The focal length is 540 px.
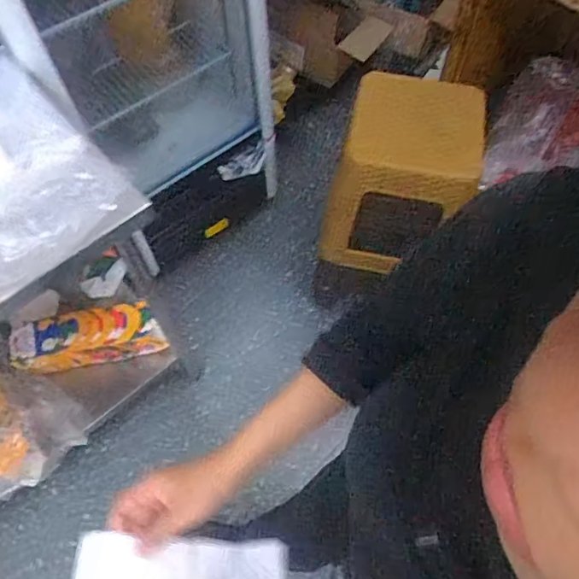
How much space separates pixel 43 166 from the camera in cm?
76.2

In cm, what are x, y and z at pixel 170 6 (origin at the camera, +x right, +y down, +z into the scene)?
(-26.1, -62.0, 117.3)

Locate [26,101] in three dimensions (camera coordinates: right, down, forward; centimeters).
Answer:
(-41.7, -29.8, 84.8)

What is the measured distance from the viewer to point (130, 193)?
80.0 cm

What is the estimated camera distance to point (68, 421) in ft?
3.932

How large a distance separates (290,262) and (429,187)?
646 millimetres

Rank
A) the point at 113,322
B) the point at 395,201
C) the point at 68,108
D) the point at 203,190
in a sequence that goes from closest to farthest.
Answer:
the point at 68,108 < the point at 395,201 < the point at 113,322 < the point at 203,190

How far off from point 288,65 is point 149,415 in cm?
113.0

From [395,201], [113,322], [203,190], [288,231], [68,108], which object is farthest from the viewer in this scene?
[288,231]

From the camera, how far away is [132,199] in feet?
2.615

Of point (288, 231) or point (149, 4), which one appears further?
point (288, 231)

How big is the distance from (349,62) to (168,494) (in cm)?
150.7

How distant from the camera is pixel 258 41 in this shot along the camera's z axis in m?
1.508

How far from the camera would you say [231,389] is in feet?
4.825

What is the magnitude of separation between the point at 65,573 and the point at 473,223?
4.387 feet

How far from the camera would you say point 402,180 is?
109.7cm

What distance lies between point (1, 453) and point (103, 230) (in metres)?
0.640

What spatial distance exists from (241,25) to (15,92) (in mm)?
725

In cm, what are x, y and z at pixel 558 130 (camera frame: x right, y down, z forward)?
(65.3, -38.7, 130.2)

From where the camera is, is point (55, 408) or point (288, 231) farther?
point (288, 231)

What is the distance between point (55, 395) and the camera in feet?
4.119

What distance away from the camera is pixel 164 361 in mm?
1380

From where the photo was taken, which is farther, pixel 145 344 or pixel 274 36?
pixel 274 36
